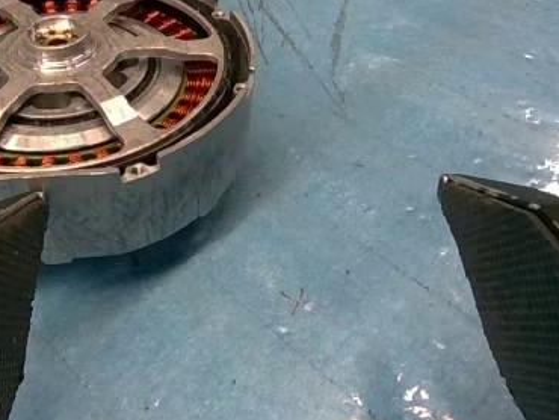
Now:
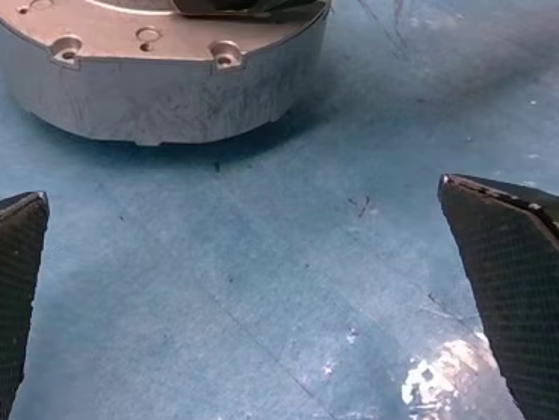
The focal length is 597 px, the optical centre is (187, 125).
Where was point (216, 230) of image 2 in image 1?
[132, 343]
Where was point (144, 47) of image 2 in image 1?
moved
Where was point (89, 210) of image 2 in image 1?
out of view
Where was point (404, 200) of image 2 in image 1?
[341, 289]
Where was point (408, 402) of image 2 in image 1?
out of view
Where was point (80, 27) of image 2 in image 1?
moved
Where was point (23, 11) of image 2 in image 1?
moved
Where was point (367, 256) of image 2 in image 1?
[301, 364]
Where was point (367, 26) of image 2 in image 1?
[303, 79]
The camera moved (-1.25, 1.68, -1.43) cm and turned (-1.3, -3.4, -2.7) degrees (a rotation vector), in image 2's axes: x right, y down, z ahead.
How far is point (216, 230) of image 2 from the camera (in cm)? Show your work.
Same point in image 1: (132, 343)
Lens distortion: small
Without the rotation = (132, 343) rotated by (1.3, 3.4, 2.7) degrees = (158, 325)
Shift in y = 325 - 230 = 95 px
Pixels from centre = 325 - 125 = 200 px
Depth = (focal length · move down - pixels from centre · move ahead) / shift = (597 · 1.68 - 200 · (-1.43)) / 95 = (1002.96 - (-286)) / 95 = 1288.96 / 95 = 13.6 cm
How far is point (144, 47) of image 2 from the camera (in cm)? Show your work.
Same point in image 1: it moved, so can't triangulate
Estimated depth ≈ 12.6 cm
